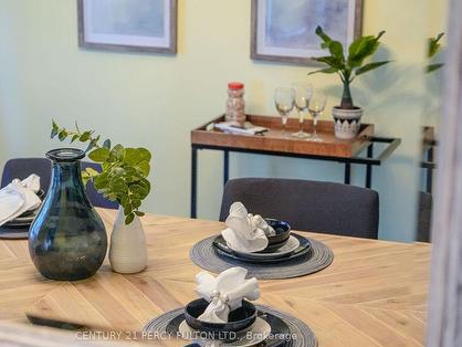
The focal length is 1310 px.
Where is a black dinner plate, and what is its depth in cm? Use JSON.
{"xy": [270, 318], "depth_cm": 295.2}
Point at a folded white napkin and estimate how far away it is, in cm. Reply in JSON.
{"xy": [224, 292], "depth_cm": 290.3}
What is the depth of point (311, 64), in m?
4.540
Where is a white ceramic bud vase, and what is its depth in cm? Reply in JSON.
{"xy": [127, 245], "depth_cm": 337.9}
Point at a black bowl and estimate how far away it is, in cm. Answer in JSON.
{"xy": [220, 328], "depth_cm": 274.7}
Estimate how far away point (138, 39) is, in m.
4.155
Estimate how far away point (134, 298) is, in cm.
313.8
